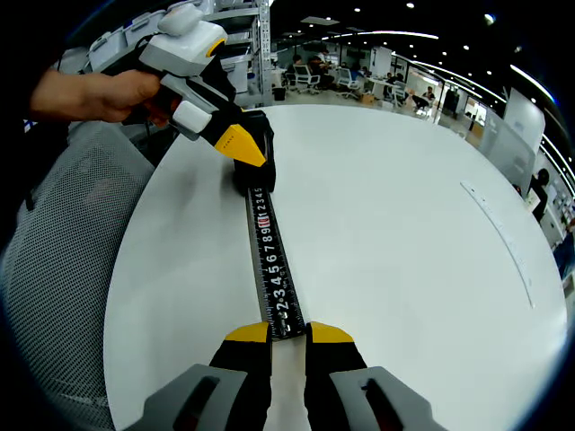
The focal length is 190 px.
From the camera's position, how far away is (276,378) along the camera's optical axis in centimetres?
10.0

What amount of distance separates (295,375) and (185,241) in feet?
0.511

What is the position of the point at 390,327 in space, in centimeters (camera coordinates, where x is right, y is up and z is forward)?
(7.9, -7.7, 12.0)

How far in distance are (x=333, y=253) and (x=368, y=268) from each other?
34mm

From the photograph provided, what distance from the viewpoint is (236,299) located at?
13.7 cm

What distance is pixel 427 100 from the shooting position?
10.034ft

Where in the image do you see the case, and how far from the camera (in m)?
(259, 176), 0.199 m

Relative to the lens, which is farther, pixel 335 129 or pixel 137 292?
pixel 335 129

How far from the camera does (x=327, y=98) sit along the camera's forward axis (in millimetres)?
3230

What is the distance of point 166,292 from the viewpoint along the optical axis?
0.136 m

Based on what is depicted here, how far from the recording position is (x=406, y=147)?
1.088 ft

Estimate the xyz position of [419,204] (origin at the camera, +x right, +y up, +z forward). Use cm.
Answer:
(17.5, 3.4, 21.2)

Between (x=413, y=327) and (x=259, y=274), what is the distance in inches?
5.34

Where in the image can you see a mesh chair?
(72,269)

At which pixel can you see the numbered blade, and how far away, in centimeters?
(272, 260), 14.4 centimeters

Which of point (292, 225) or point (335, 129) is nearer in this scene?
point (292, 225)

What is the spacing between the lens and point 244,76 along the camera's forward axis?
2.659ft

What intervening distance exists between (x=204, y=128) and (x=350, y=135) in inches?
11.82

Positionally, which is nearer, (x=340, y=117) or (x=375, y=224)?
(x=375, y=224)

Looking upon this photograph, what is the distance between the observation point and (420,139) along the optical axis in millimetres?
387
